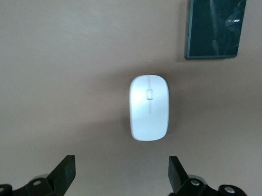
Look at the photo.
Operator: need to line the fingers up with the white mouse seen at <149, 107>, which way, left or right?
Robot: right
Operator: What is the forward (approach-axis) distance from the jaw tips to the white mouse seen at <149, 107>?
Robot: 3.4 in
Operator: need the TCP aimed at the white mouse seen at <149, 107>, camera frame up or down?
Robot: up
